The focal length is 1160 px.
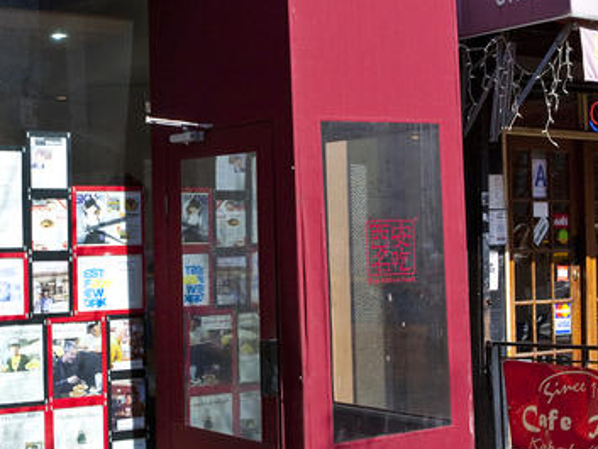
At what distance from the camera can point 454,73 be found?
710 cm

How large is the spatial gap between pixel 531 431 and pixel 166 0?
395cm

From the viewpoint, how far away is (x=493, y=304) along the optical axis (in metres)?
9.11

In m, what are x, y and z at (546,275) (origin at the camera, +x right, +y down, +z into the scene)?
(2.00, 0.41, 9.80)

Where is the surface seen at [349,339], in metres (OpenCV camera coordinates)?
(0.28, 0.64, 6.56)

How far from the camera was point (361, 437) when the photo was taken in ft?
21.5

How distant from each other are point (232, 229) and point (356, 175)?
766 mm

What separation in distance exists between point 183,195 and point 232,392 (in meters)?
1.21

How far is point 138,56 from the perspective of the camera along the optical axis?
7.34m

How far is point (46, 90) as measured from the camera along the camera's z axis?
23.0 feet

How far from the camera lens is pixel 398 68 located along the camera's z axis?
6.85 metres

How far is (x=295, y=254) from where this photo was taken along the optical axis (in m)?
6.29

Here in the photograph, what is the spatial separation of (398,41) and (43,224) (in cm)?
238

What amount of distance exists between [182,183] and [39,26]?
1.32 meters

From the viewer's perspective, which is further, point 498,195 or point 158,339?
point 498,195

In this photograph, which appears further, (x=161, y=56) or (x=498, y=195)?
(x=498, y=195)

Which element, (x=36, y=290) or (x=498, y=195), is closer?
(x=36, y=290)

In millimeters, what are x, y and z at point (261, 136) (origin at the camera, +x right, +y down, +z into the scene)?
(-207, -490, 6482)

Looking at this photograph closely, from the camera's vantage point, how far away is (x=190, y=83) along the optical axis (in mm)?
6927

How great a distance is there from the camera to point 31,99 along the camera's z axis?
693 centimetres

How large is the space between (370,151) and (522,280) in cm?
331
